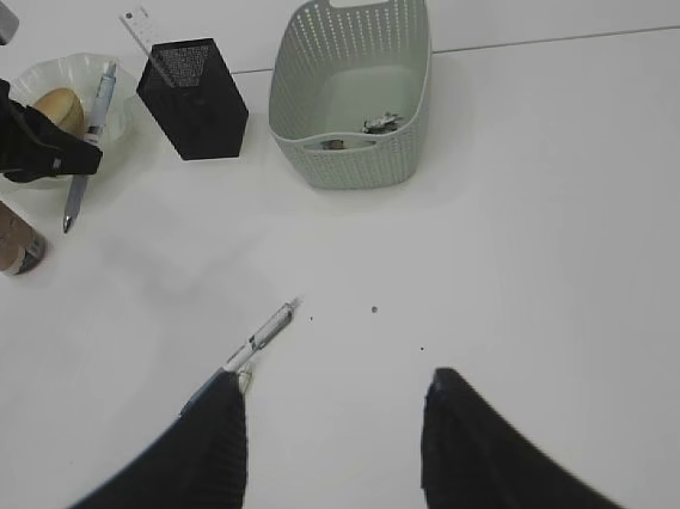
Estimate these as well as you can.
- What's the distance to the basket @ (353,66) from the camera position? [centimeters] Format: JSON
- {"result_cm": 70.2}
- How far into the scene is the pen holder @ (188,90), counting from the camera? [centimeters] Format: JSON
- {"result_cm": 59.4}
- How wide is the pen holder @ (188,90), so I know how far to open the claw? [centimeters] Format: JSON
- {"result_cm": 9.5}
